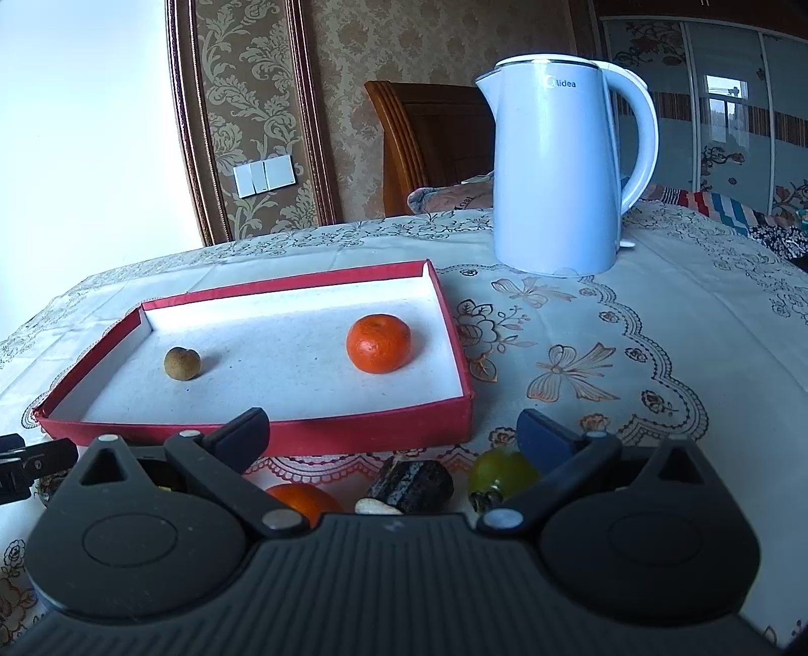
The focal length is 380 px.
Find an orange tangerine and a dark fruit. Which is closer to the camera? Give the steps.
Orange tangerine: pixel (377, 343), depth ≈ 23.8 cm
Dark fruit: pixel (412, 485), depth ≈ 13.7 cm
Comparison: 13.7 < 23.8
Closer to the camera: dark fruit
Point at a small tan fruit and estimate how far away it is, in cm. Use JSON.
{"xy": [182, 362], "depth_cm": 26.0}
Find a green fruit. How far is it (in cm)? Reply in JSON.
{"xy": [500, 472], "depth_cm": 13.5}
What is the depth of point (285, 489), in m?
0.14
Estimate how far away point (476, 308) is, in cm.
31.6
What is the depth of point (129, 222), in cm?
79.5
